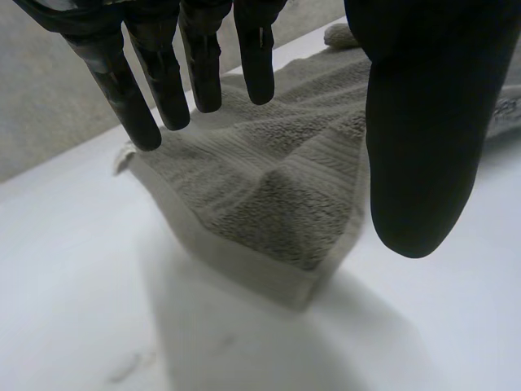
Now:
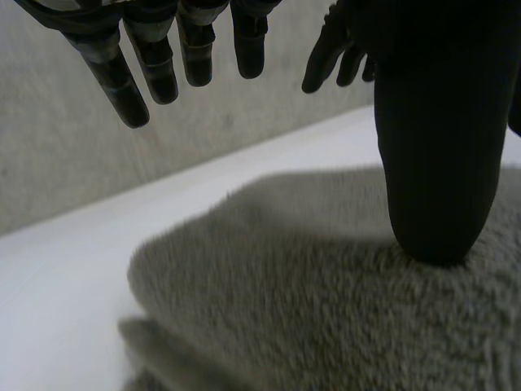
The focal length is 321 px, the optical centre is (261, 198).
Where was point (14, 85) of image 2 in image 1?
out of view
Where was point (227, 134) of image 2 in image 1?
[293, 17]
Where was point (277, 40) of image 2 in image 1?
out of view
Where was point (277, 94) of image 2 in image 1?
out of view
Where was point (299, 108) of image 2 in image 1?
out of view
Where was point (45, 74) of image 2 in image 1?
out of view
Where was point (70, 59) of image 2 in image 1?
out of view
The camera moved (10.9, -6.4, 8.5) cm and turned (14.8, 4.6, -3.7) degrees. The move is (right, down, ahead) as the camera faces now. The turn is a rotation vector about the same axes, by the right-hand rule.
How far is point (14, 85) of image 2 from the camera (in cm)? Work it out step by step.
Match in image 1: out of view, so can't triangulate
Depth: about 51.7 cm
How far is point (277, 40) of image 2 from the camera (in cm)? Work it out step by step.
Match in image 1: out of view, so can't triangulate
Depth: about 74.1 cm
